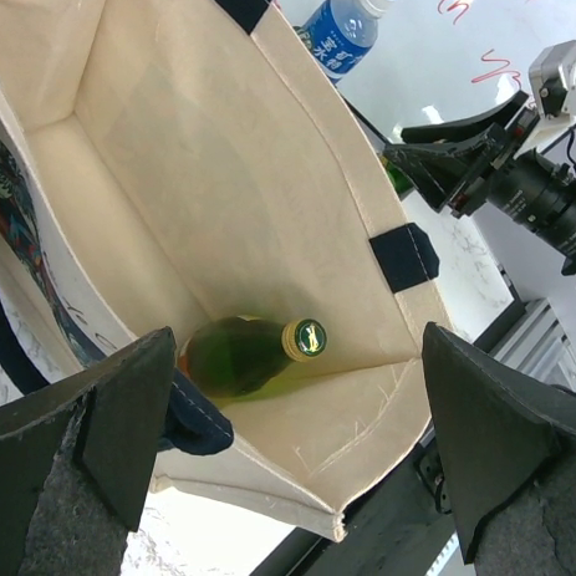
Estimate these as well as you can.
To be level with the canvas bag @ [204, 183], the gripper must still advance two hundred twenty-eight millimetres.
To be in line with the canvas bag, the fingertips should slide seventy-six millimetres left.
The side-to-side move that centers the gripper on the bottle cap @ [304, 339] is three millimetres right.
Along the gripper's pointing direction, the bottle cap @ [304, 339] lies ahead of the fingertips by ninety-one millimetres.
